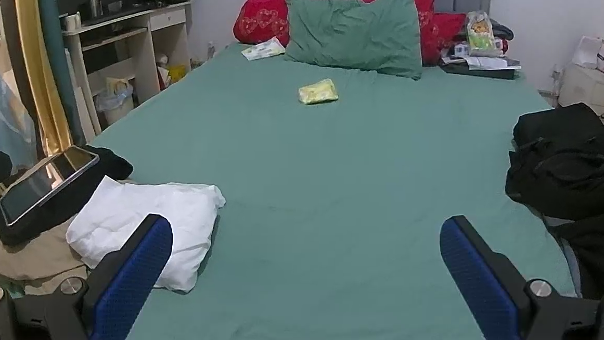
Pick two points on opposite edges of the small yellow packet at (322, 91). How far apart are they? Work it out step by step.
Physical span ≈ 11.8 cm
Edges: (298, 95), (336, 89)
Apparent span = √((336 - 298)² + (95 - 89)²) = 38 px
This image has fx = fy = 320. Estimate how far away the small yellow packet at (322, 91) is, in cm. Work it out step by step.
Distance = focal length × physical span / apparent span = 320 × 11.8 / 38 = 99.4 cm
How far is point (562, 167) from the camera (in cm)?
49.1
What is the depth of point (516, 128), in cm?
69.9
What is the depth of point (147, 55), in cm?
179.0
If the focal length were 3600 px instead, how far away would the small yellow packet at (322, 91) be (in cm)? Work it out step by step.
Distance = focal length × physical span / apparent span = 3600 × 11.8 / 38 = 1117.9 cm
